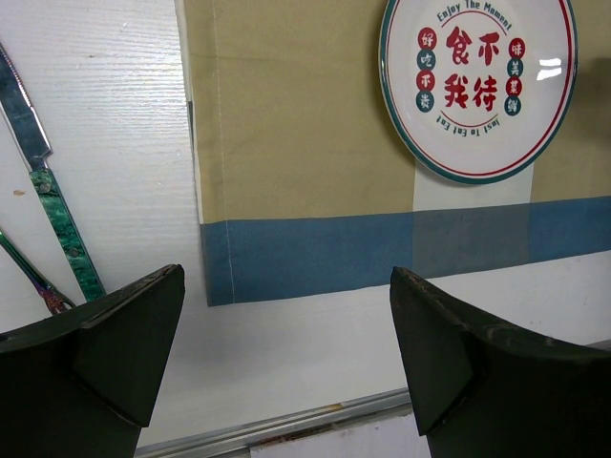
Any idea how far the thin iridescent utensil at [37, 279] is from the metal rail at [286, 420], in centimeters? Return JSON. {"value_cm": 23.0}
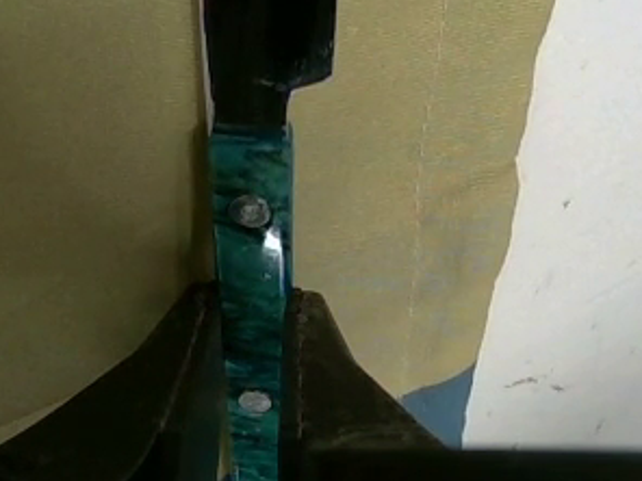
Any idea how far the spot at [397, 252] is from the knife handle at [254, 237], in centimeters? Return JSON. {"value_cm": 4.7}
